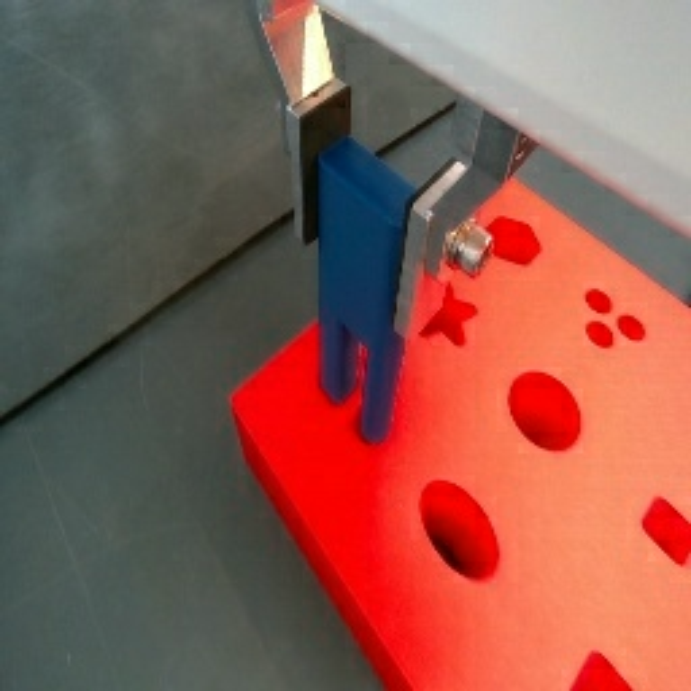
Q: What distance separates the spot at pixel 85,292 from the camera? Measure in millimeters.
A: 275mm
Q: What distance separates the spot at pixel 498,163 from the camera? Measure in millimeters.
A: 106mm
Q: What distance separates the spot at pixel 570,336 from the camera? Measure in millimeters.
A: 236mm
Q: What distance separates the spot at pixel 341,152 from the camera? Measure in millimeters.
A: 139mm
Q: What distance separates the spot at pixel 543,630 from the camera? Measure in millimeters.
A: 166mm
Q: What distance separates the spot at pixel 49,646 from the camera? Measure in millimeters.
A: 206mm
